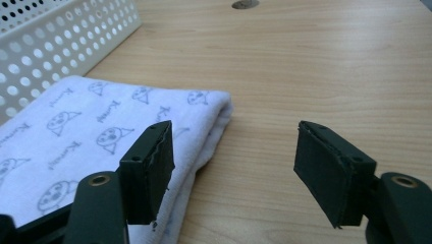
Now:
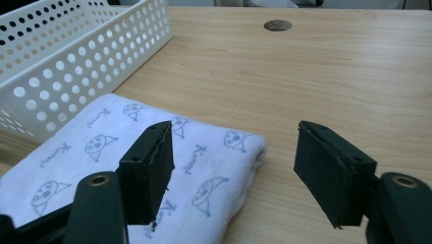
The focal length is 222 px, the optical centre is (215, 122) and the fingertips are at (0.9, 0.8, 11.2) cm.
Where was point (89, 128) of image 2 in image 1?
[51, 107]
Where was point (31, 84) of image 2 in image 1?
out of view
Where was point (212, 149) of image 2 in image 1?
[176, 108]
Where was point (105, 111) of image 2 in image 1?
[68, 90]
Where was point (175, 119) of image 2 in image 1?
[140, 89]
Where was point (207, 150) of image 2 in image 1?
[171, 110]
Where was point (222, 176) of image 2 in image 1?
[183, 127]
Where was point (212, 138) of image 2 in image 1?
[176, 99]
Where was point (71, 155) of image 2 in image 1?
[32, 132]
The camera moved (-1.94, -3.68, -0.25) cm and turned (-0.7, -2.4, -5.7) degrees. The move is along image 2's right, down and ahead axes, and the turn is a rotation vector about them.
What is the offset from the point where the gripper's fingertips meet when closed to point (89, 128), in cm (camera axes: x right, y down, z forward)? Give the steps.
Match in image 1: (51, 107)
Lens distortion: small
Corrected for the turn = (51, 107) rotated by (0.7, 2.4, 5.7) degrees = (67, 89)
Disparity in y = 89 - 128 = -39 px
Pixels from centre = 89 - 122 = -33 px
Depth = (focal length × move down - pixels from centre × move ahead) / disparity = (222 × (-3.68) - (-33) × (-0.25)) / (-39) = (-816.96 - 8.25) / (-39) = -825.21 / (-39) = 21.2 cm
Right of the camera = (x - centre x) × depth / focal length = (89 - 215) × 21.2 / 222 = -12.0 cm
Down from the camera = (y - centre y) × depth / focal length = (128 - 122) × 21.2 / 222 = 0.6 cm
From the fingertips = (right, down, depth) - fingertips = (-12.0, 0.6, 21.2) - (0.9, 0.8, 11.2) = (-12.9, -0.2, 10.0) cm
Between the fingers? no
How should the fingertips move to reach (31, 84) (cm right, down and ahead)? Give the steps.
Match in image 1: out of view, so can't triangulate
Estimated depth ≈ 20.3 cm
Right of the camera ≈ -17.0 cm
Down from the camera ≈ -3.5 cm
From the fingertips = (right, down, depth) - fingertips = (-17.0, -3.5, 20.3) - (0.9, 0.8, 11.2) = (-17.9, -4.3, 9.1) cm
Between the fingers? no
